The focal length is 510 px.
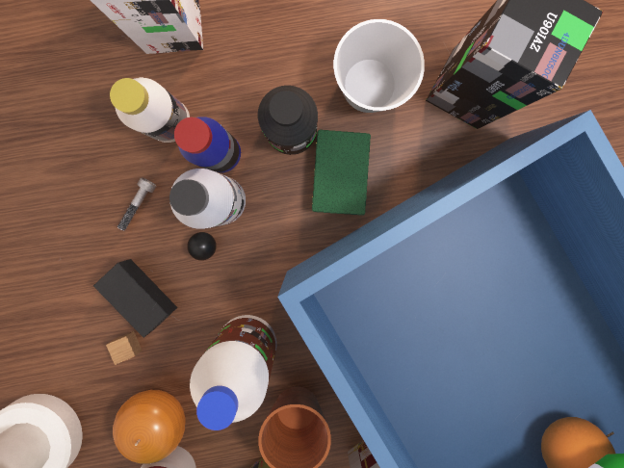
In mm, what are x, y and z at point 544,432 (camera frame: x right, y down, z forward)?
(261, 222, 576)

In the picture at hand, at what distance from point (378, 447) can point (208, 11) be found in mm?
483

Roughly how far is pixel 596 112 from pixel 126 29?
521 mm

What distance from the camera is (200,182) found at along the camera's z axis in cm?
44.7

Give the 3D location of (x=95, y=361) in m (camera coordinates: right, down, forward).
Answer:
(-0.244, 0.144, 0.595)

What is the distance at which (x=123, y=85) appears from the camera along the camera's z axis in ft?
1.49

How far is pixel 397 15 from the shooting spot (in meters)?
0.58

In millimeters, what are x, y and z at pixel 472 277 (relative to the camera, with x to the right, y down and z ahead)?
(185, 50, 588)

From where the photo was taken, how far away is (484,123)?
550 millimetres

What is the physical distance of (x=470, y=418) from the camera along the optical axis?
59.6cm

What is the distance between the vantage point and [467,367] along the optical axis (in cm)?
59.3

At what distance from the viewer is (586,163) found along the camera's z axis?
0.44 m

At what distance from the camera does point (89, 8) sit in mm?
575

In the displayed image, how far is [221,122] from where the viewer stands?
1.908 ft

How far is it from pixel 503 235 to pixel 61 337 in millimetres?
516

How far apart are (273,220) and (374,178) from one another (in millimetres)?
124
